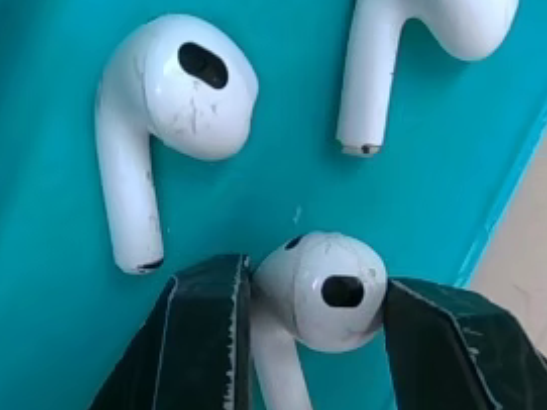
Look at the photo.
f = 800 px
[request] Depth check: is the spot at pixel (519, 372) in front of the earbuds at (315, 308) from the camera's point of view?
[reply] Yes
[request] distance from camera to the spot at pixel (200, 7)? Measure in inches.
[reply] 3.9 in
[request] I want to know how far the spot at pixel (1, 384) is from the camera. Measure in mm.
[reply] 104 mm
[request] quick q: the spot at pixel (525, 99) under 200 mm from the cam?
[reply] Yes
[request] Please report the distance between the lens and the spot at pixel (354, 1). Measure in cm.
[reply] 10.5 cm
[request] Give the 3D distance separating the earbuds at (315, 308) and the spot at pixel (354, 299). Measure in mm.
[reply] 5 mm
